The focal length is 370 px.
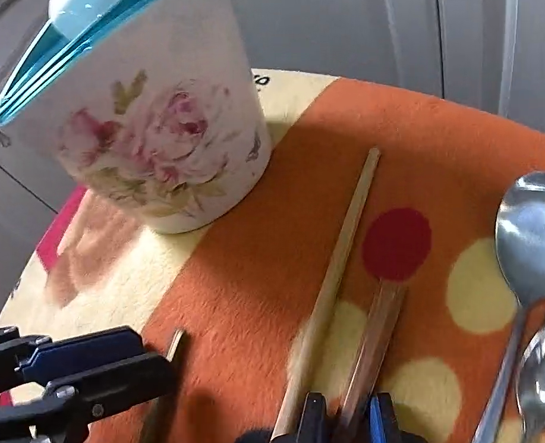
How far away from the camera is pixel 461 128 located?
0.168 meters

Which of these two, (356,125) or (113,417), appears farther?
(356,125)

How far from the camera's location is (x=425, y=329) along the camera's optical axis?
0.120 m

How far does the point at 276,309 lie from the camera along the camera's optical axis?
0.148m

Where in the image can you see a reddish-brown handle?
(381, 326)

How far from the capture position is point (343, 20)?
498 mm

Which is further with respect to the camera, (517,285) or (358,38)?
(358,38)

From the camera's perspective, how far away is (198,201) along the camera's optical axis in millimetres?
176

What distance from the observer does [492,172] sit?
0.480 feet

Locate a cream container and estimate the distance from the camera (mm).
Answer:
[161, 141], 142 mm

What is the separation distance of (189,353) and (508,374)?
0.430 ft

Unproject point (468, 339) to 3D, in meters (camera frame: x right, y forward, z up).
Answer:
(0.069, 0.111, -0.040)

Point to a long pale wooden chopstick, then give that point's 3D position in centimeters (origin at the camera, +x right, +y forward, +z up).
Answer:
[339,272], at (2.7, 14.3, -2.0)

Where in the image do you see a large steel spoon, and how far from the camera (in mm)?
(541, 231), 109 mm

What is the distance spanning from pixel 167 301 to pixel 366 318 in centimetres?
9.9

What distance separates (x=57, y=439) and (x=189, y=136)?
120 millimetres

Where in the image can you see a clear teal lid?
[101, 28]

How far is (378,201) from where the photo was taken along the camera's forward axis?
15.9 cm

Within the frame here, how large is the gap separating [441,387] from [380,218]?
0.076 metres

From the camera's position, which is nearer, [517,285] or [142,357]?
[517,285]

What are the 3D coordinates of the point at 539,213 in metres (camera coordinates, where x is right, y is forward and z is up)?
(0.098, 0.111, 0.009)

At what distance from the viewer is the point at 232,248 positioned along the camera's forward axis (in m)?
0.176
